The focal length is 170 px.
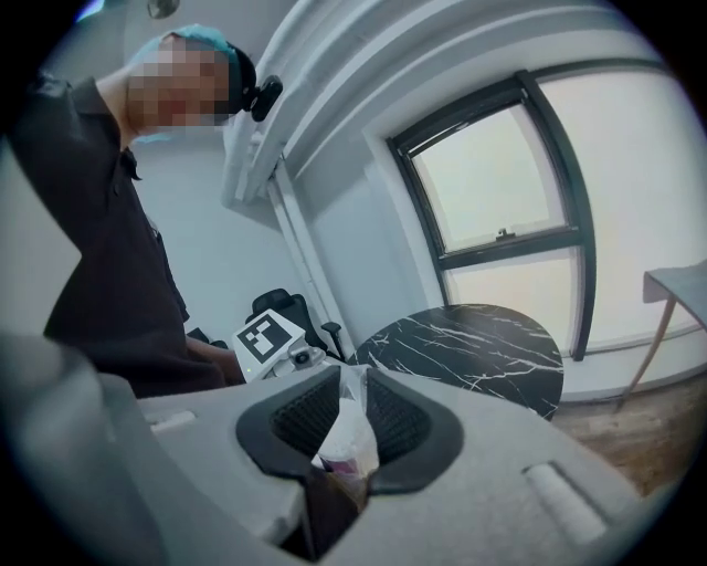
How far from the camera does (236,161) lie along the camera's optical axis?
0.779 m

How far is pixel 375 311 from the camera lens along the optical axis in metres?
1.189

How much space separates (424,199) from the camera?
37.05 inches

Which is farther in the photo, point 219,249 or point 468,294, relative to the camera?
point 219,249

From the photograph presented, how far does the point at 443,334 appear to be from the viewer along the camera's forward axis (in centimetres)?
63.6

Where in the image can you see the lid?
(350, 433)

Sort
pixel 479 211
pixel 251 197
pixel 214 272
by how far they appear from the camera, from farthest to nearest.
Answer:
1. pixel 251 197
2. pixel 214 272
3. pixel 479 211

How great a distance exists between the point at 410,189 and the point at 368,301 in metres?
0.802

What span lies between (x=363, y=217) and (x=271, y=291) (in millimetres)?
934

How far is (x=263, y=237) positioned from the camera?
54.67 inches

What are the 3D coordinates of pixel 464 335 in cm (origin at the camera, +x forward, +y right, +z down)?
(56.7, 42.1, 20.1)

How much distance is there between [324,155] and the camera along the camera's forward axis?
96.4cm

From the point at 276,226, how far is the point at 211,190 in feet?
2.269

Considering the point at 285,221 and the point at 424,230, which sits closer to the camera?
the point at 424,230

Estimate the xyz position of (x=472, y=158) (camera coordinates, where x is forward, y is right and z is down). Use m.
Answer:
(0.701, 0.660, -0.713)

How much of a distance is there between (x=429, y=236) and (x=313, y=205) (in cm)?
89.2

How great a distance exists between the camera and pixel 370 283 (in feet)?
3.666

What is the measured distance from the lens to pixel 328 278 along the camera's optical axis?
1.406 meters
